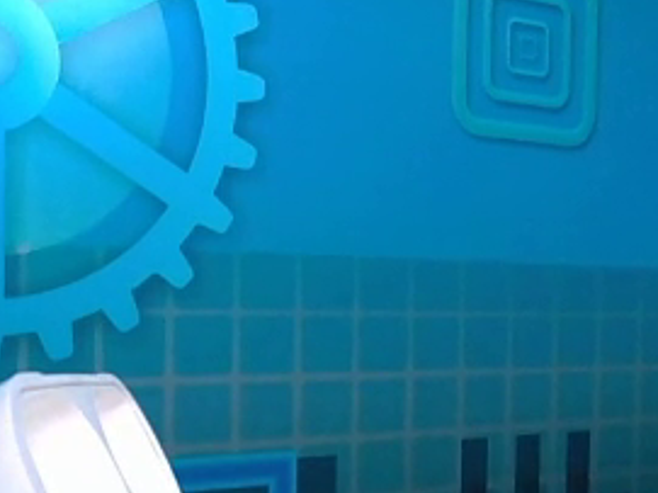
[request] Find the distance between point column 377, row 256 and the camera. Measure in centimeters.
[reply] 54.3 centimeters
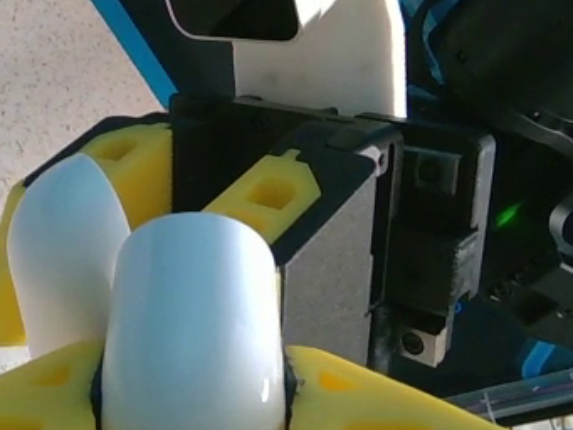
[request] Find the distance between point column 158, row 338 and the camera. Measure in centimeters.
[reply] 6.9 centimeters
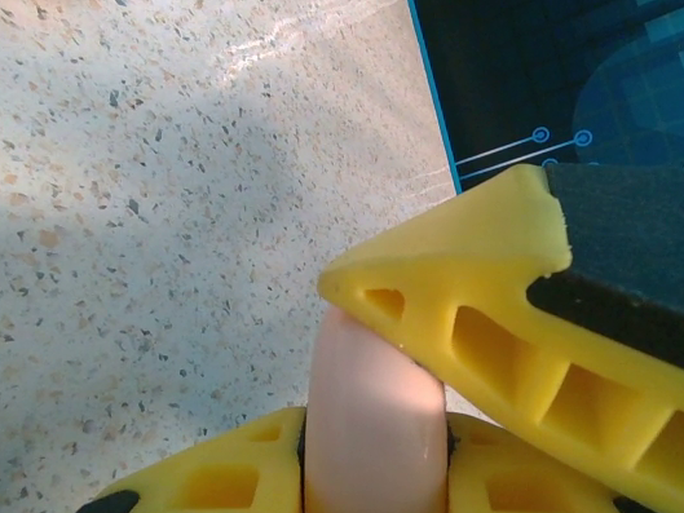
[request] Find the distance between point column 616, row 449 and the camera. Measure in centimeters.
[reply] 5.6 centimeters
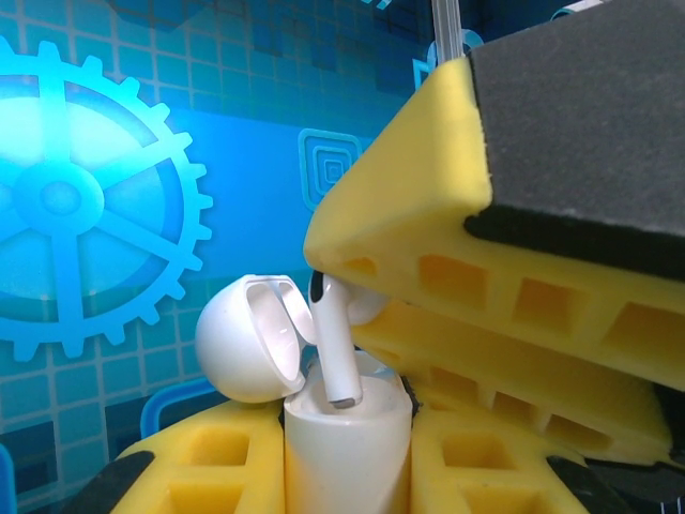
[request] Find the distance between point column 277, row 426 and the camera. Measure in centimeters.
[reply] 6.9 centimeters
